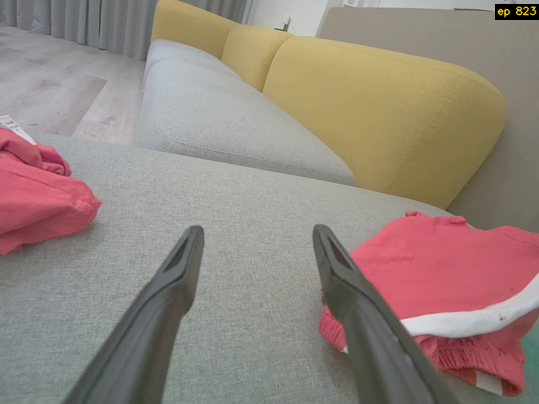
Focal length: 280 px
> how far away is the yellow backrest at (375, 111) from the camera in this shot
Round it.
0.82 m
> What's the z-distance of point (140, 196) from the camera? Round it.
0.26 m
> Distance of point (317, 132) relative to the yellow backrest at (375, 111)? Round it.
0.27 m
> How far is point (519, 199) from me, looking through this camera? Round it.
0.74 m
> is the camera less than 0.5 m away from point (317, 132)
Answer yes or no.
no
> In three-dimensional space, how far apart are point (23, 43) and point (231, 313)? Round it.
3.12 m
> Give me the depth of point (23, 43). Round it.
2.13 m
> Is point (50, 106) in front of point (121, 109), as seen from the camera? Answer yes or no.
yes
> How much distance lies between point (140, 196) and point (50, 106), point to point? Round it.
1.47 m
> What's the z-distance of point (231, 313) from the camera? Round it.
0.19 m
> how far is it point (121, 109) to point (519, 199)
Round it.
1.79 m
